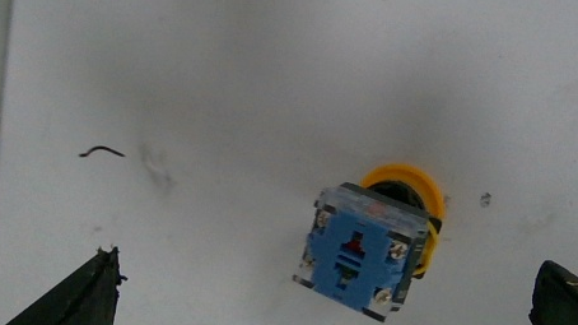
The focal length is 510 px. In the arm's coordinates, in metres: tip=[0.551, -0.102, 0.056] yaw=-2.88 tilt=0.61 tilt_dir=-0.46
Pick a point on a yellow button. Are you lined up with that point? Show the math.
Yellow button: at (366, 251)
Going straight down, the gripper lands at: (433, 164)
Offset right in the picture ≈ -0.006 m
Offset up in the picture ≈ -0.017 m
Picture right, in the arm's axes = (cos(yaw), sin(yaw)) = (cos(-2.88), sin(-2.88)) = (-0.966, -0.259)
Picture up, in the arm's axes = (-sin(yaw), cos(yaw)) = (0.259, -0.966)
Move = offset right * picture right + offset up * picture up = -0.006 * (-0.966, -0.259) + (-0.017) * (0.259, -0.966) = (0.001, 0.018) m
Target = tip + move = (0.551, -0.102) + (0.001, 0.018) = (0.552, -0.084) m
Length of the move = sqrt(0.001^2 + 0.018^2) = 0.018 m
Lined up (within 0.02 m)? 0.018 < 0.02, so yes
